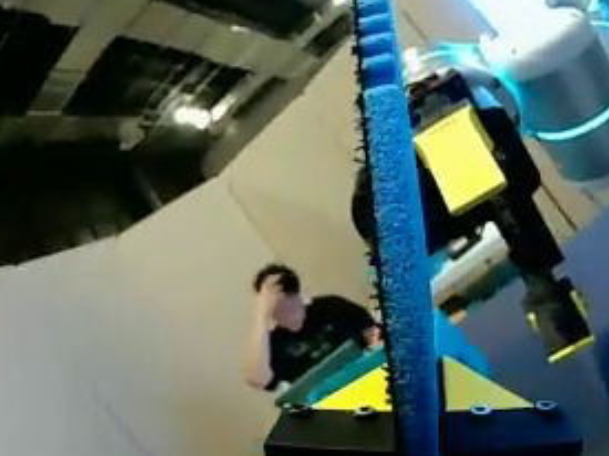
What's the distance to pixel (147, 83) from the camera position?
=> 5.4m
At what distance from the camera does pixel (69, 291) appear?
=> 2.1m
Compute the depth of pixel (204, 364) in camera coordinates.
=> 2.5m
